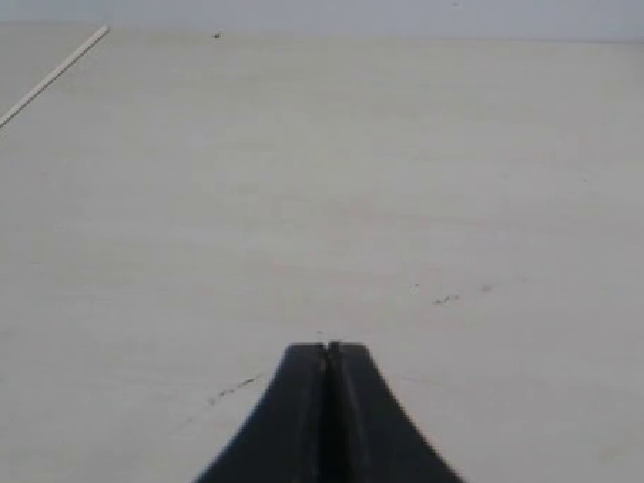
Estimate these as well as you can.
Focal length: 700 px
Question: Ranking the table seen at [513, 183] and point [184, 386] by distance from the camera, which comes out farther?
A: the table seen at [513, 183]
B: point [184, 386]
Answer: A

Question: Camera distance of point [271, 158]?
A: 49.9 cm
B: 86.2 cm
Answer: A

Question: camera to point [177, 468] distance pls
A: 51.9 cm
B: 87.7 cm
C: 18.2 cm
D: 30.7 cm
Answer: D

Question: Point [274, 47] is how far from the camera?
A: 15.8 cm
B: 65.1 cm
C: 32.1 cm
D: 132.2 cm
Answer: B

Question: How much further from the camera does point [399, 299] appear to be than point [546, 475]?
A: 8.5 cm
B: 4.4 cm
C: 1.2 cm
D: 2.3 cm
Answer: A

Question: Could you estimate how far point [586, 13] is from the camera?
A: 60.5 cm
B: 35.3 cm
Answer: A

Question: Measure how far the table seen at [513, 183] and point [586, 13] are from each other.
A: 23.9 cm
B: 12.7 cm
Answer: A

